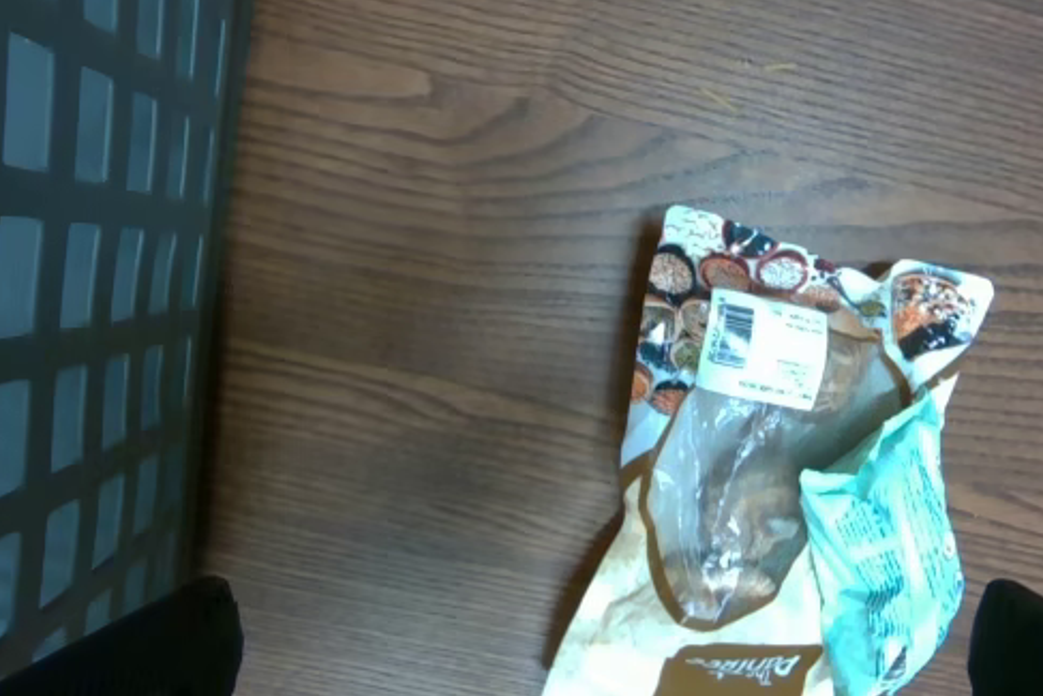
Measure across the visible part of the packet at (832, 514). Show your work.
True span ≈ 14.0 cm
Opposite edges: (622, 462), (953, 544)
Span in the image = sqrt((953 - 622)^2 + (544 - 462)^2) = 341 px
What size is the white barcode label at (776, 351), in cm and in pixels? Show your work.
True span ≈ 4.9 cm
Opposite edges: (706, 338), (823, 361)
Span in the image = sqrt((823 - 706)^2 + (361 - 338)^2) = 119 px
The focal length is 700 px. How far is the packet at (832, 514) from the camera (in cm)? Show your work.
Distance = focal length * true span / span in the image = 700 * 14.0 / 341 = 28.7 cm
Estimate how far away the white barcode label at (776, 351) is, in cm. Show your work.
Distance = focal length * true span / span in the image = 700 * 4.9 / 119 = 28.8 cm
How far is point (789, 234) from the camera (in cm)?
29.8
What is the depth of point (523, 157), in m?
0.289
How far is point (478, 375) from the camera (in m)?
0.300
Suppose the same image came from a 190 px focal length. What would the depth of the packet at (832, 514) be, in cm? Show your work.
Distance = focal length * true span / span in the image = 190 * 14.0 / 341 = 7.8 cm
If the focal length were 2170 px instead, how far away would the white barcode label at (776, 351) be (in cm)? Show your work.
Distance = focal length * true span / span in the image = 2170 * 4.9 / 119 = 89.4 cm
